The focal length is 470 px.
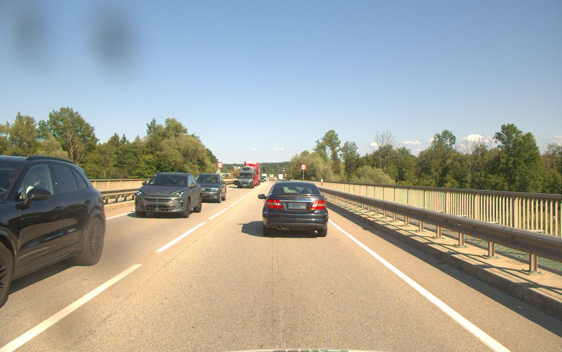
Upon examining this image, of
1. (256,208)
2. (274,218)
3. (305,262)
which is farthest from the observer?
(256,208)

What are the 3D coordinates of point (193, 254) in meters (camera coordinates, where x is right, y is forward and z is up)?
(-1.84, 9.44, -1.54)

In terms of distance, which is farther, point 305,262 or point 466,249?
point 466,249

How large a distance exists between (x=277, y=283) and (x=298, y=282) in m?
0.35

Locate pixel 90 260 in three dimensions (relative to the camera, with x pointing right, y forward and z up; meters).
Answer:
(-3.23, 7.79, -1.38)

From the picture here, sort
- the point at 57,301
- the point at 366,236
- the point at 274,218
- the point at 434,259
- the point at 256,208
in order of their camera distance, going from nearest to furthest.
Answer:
the point at 57,301 → the point at 434,259 → the point at 274,218 → the point at 366,236 → the point at 256,208

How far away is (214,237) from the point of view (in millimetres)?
12106

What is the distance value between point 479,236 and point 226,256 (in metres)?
4.69

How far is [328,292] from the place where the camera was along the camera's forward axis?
6.46 m

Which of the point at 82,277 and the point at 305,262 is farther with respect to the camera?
the point at 305,262

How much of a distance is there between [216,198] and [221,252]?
57.2 feet

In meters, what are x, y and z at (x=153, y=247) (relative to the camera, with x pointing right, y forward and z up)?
(-2.87, 10.23, -1.53)

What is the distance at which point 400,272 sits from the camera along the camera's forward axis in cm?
789

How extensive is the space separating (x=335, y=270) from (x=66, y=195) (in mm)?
4455

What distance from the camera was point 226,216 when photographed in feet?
62.7

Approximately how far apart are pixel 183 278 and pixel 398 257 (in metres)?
4.50

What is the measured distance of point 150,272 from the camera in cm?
765

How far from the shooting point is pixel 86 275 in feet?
24.0

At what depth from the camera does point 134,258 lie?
8.91m

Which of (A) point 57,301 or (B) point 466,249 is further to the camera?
(B) point 466,249

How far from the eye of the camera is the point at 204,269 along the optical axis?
796cm

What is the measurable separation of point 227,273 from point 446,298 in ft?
11.1

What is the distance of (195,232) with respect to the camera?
13.2m
